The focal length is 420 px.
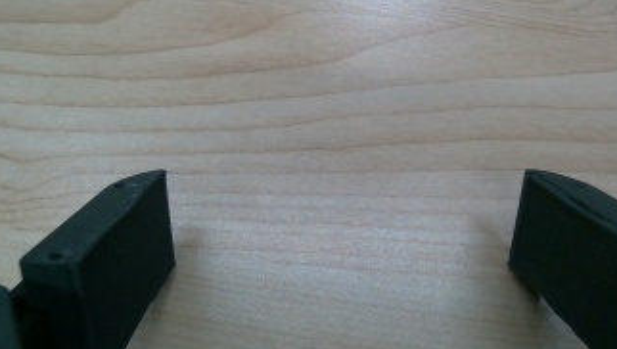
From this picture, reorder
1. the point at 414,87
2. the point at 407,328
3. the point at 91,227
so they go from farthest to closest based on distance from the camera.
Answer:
the point at 414,87
the point at 407,328
the point at 91,227

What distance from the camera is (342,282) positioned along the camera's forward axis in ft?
0.326

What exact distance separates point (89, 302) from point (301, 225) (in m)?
0.054

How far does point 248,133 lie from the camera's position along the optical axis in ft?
0.389

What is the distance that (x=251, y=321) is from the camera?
9.5cm

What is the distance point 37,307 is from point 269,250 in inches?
2.04

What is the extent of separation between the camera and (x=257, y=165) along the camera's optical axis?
4.48 inches

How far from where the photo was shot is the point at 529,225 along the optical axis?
0.082 meters

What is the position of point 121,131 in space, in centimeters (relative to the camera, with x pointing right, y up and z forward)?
(-5.4, 1.2, 11.9)

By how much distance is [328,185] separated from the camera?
111 millimetres

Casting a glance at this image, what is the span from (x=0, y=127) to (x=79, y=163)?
0.095 feet

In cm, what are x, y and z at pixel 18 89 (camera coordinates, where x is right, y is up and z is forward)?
(-8.9, 2.6, 12.6)

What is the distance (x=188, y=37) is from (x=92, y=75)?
32 mm

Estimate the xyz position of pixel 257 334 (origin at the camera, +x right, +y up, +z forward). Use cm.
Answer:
(-1.1, -3.6, 9.4)

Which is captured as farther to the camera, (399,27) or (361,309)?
(399,27)

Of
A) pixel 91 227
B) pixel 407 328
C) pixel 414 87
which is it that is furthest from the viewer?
pixel 414 87

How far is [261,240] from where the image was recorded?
4.10 inches

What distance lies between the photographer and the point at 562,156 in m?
0.115

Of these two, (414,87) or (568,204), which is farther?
(414,87)

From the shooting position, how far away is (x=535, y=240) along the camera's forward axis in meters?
0.081

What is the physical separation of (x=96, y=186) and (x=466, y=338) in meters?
0.099

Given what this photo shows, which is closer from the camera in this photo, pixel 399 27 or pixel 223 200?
pixel 223 200

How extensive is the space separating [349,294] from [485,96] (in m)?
0.072
